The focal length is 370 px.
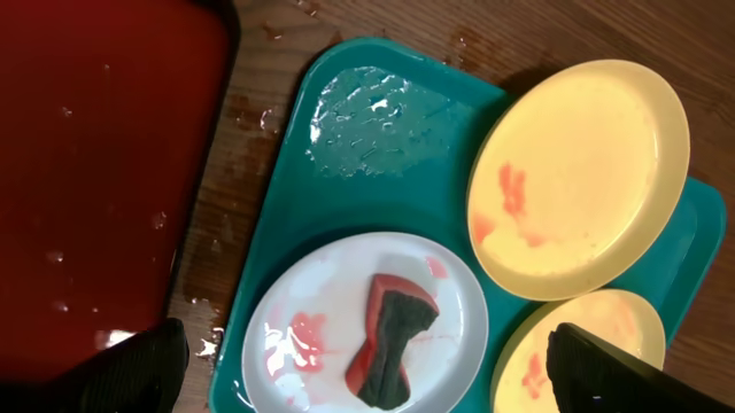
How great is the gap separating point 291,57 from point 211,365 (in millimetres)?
220

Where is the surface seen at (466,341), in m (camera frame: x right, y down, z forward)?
(0.081, 0.111, 0.310)

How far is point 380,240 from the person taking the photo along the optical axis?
271 millimetres

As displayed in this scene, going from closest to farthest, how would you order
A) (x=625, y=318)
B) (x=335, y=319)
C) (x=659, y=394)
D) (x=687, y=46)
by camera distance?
(x=659, y=394), (x=335, y=319), (x=687, y=46), (x=625, y=318)

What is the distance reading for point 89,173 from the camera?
0.217 m

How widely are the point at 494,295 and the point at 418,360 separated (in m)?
0.084

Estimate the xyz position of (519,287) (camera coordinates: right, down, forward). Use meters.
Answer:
(0.122, 0.065, 0.303)

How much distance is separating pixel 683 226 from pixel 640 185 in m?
0.097

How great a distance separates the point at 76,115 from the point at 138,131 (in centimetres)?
3.2

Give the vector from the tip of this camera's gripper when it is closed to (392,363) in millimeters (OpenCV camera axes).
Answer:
(17, 77, 169)

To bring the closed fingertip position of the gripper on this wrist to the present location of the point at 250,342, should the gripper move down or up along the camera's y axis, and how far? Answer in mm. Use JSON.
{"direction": "down", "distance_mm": 59}

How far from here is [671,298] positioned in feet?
1.200

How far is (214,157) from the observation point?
23.6cm

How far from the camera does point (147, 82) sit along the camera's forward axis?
0.213m

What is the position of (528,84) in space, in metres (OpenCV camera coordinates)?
(0.120, -0.093, 0.279)

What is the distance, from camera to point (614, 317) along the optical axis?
0.353m

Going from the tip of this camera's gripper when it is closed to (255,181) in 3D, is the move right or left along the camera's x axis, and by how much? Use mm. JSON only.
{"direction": "left", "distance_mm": 74}

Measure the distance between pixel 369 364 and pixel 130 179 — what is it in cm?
19.9

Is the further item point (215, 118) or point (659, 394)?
point (215, 118)

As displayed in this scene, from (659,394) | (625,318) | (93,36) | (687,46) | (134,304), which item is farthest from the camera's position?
(625,318)

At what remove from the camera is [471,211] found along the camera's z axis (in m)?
0.276

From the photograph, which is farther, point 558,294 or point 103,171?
point 558,294

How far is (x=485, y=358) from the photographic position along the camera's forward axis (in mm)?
330

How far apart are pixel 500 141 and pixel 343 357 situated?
0.656 ft

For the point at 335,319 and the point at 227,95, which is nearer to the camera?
the point at 227,95

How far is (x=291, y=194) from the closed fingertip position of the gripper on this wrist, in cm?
16.9

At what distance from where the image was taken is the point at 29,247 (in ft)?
0.714
